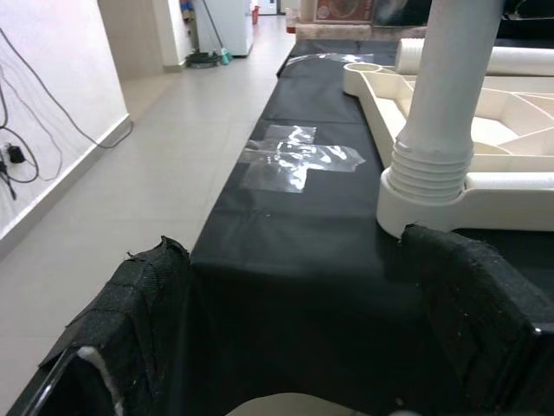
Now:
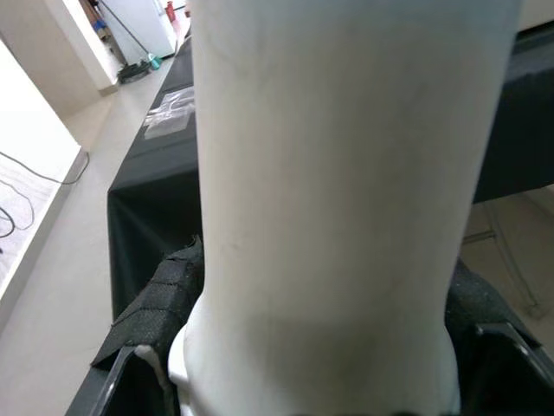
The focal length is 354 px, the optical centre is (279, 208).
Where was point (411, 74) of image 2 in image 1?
out of view
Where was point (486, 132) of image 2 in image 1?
out of view
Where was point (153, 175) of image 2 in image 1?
[258, 261]
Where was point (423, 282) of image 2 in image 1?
out of view
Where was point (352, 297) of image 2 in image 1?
out of view
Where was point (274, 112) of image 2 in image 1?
out of view
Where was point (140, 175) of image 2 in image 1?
[238, 252]
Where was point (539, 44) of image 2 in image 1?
out of view
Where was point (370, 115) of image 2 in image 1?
out of view
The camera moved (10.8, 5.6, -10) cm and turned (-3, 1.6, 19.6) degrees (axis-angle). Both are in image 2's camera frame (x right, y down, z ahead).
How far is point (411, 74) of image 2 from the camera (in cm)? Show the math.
Match in image 1: out of view, so can't triangulate
Depth by eye ≈ 5.0 cm
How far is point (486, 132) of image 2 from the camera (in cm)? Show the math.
Match in image 1: out of view, so can't triangulate
Depth by eye ≈ 5.9 cm
